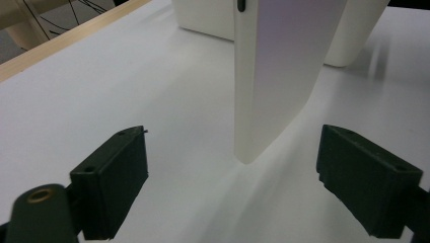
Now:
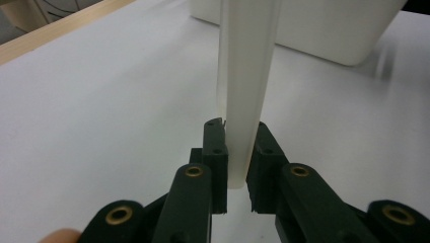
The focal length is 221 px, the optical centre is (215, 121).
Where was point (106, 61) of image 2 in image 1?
[95, 77]
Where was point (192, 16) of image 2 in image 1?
[180, 27]
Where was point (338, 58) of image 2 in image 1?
[328, 60]
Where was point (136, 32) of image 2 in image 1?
[125, 47]
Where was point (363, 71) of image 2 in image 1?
[355, 71]
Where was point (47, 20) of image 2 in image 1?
[49, 39]
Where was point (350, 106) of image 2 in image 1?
[342, 109]
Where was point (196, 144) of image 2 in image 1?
[182, 158]
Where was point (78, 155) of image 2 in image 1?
[63, 175]
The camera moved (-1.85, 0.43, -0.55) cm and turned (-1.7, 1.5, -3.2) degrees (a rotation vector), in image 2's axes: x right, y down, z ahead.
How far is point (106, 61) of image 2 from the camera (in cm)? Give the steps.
Same point in image 1: (95, 77)
Lens distortion: small
With the camera's turn undone = (95, 77) rotated by (1.7, -1.5, 3.2) degrees = (89, 62)
Disparity in x = 89 - 106 = -17 px
Pixels from centre = 89 - 215 = -126 px
Depth = (focal length * move right - pixels from centre * move ahead) / disparity = (221 * (-1.85) - (-126) * (-0.55)) / (-17) = (-408.85 - 69.3) / (-17) = -478.15 / (-17) = 28.1 cm
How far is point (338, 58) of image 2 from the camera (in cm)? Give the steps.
Same point in image 1: (328, 60)
Lens distortion: small
With the camera's turn undone = (328, 60) rotated by (1.7, -1.5, 3.2) degrees = (325, 60)
Disparity in x = 325 - 338 = -13 px
Pixels from centre = 325 - 215 = 110 px
Depth = (focal length * move right - pixels from centre * move ahead) / disparity = (221 * (-1.85) - 110 * (-0.55)) / (-13) = (-408.85 - (-60.5)) / (-13) = -348.35 / (-13) = 26.8 cm
